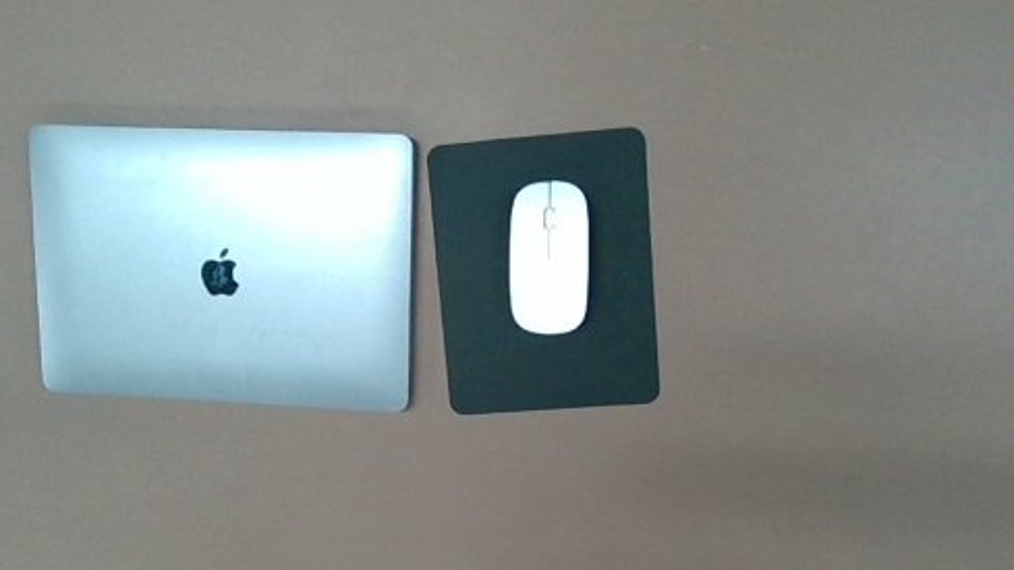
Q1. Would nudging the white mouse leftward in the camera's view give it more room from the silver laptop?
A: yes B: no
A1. B

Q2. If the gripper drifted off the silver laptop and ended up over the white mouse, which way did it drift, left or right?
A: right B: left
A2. A

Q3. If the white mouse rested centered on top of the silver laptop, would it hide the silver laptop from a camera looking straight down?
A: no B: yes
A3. A

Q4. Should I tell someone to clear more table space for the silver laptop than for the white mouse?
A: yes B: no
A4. A

